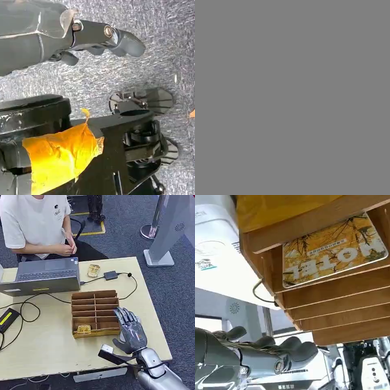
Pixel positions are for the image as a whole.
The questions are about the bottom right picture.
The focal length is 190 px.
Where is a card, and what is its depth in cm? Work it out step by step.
Pixel: (333, 249)
Endpoints: (283, 264), (378, 234)
Span in the image = sqrt((378 - 283)^2 + (264 - 234)^2) = 100 px
Actual span: about 5.4 cm
Distance from the camera = focal length * actual span / span in the image = 190 * 5.4 / 100 = 10.3 cm
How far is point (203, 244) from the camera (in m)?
0.188
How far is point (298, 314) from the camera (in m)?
0.211
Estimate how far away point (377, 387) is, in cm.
175.8
